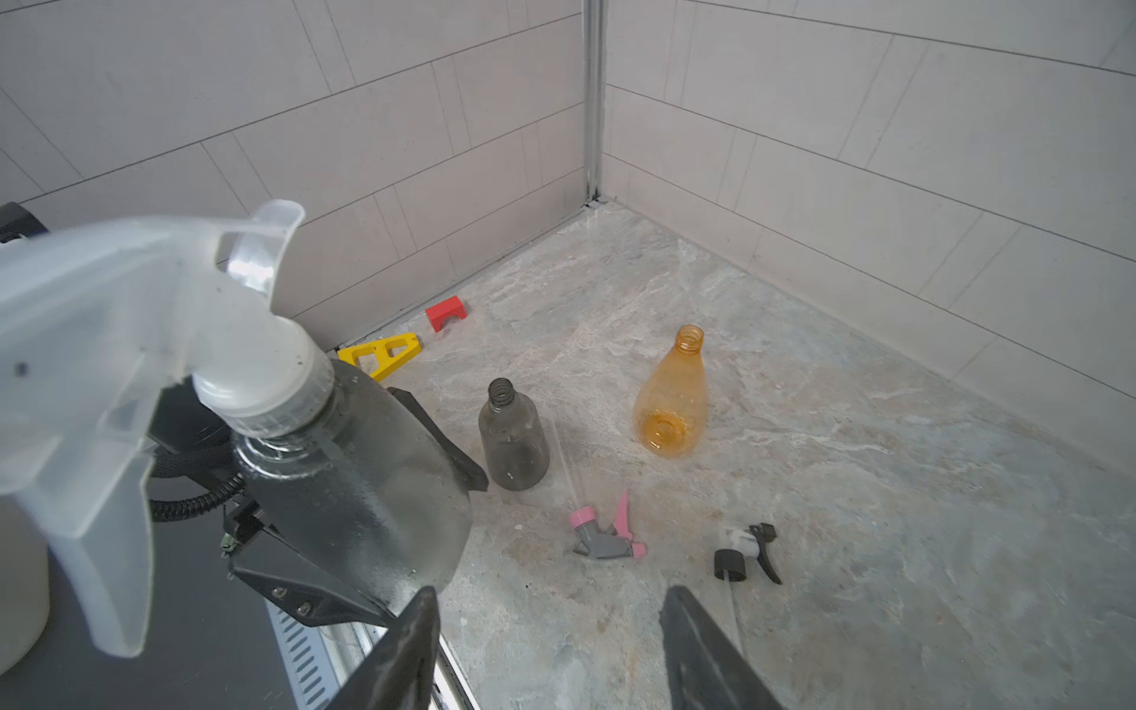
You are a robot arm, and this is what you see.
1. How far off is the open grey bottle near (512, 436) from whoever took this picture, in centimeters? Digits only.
44.3
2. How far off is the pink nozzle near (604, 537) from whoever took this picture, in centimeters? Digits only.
45.8
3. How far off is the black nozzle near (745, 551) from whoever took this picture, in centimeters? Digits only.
44.3
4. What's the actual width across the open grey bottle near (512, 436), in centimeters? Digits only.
7.0
